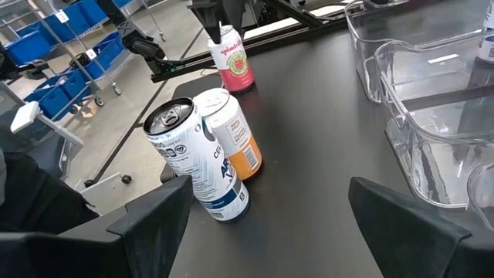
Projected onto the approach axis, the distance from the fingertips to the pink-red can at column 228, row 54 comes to 43 cm.
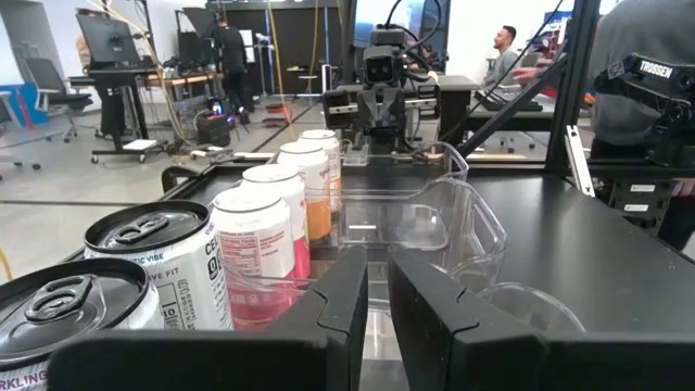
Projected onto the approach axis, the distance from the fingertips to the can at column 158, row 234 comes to 5 cm.
